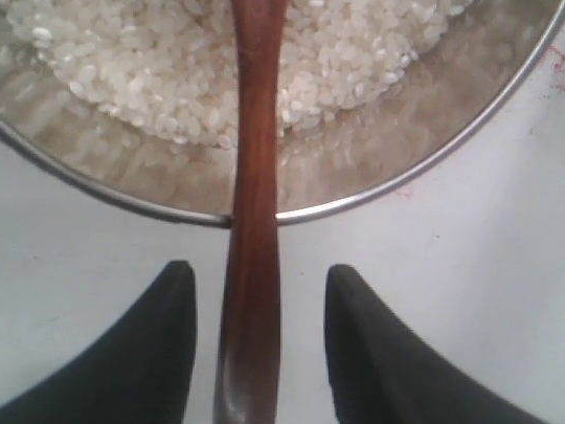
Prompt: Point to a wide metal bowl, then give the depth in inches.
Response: [389, 147], 5.1 in

